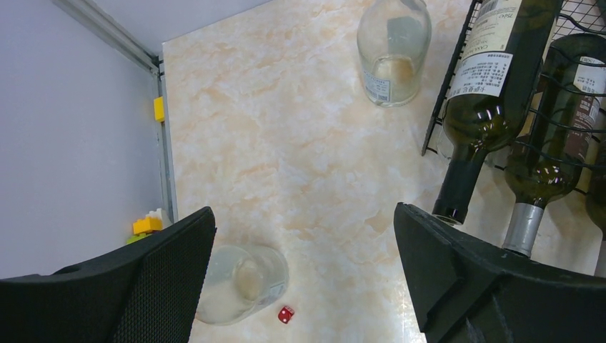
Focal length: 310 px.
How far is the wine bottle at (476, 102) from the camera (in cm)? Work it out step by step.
Real span ≈ 7.3 cm
Endpoints: (449, 93), (525, 118)
Span in pixels = √((525 − 449)² + (118 − 93)²) = 80 px
Depth = focal length × real span ÷ span in pixels = 310 × 7.3 ÷ 80 = 28.3 cm
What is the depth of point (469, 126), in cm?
29.3
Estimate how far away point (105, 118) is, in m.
0.513
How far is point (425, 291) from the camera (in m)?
0.112
